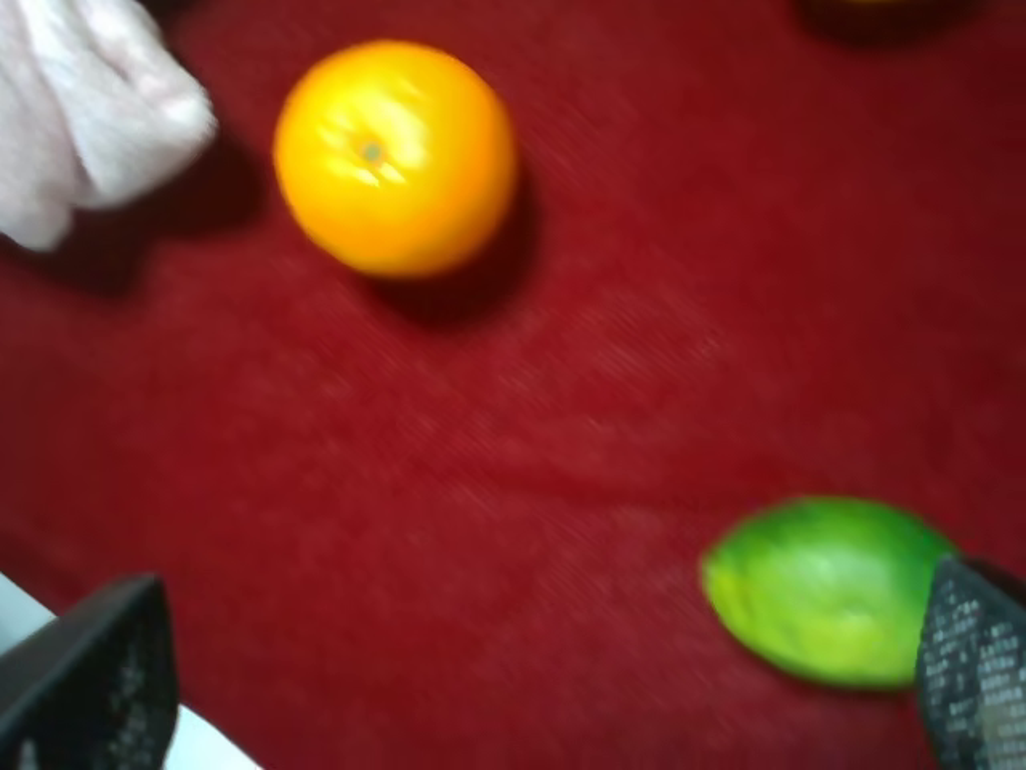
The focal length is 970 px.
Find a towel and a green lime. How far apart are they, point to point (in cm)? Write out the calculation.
Towel: pixel (105, 116), depth ≈ 31.1 cm
Green lime: pixel (818, 584), depth ≈ 30.9 cm
Offset in the image plane ≈ 26.9 cm
Depth offset = 31.1 - 30.9 = 0.2 cm
Straight-line distance = √(offset in the image plane² + depth offset²) = √(26.9² + 0.2²) = 26.9 cm
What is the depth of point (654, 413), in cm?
36.4
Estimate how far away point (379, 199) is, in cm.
29.9
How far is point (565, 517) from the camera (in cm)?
37.2
